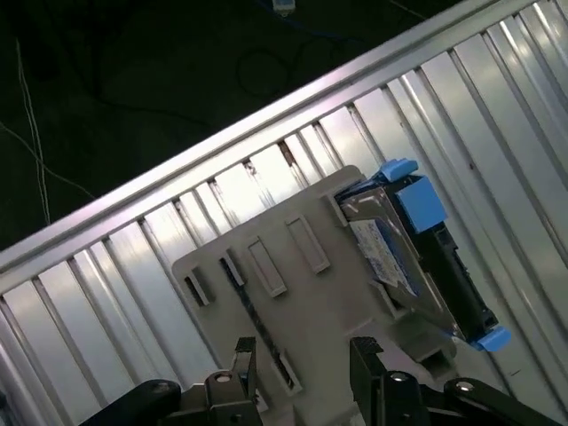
Q1. Which one is deeper in the image, pixel (386, 82) or pixel (408, 264)?
A) pixel (408, 264)
B) pixel (386, 82)
A1. B

Q2. Give the depth of pixel (50, 123) relative to the camera.
A) 2.48 meters
B) 1.18 meters
C) 5.19 meters
D) 0.56 meters
A2. B

Q3. In this picture, how far from the camera is pixel (69, 247)?
A) 0.61 meters
B) 0.19 meters
C) 1.09 meters
D) 0.35 meters
A3. D

Q4. Along the viewing direction, how far away is pixel (437, 378)?
A) 0.31 meters
B) 0.13 meters
C) 0.20 meters
A4. A

Q5. Depth of pixel (428, 329) from the viewer?
A) 0.10 meters
B) 0.18 meters
C) 0.34 meters
D) 0.05 meters
A5. C

Q6. From where this photo was taken, how far away is pixel (331, 126)?
A) 0.36 meters
B) 0.61 meters
C) 1.05 meters
D) 0.21 meters
A6. A

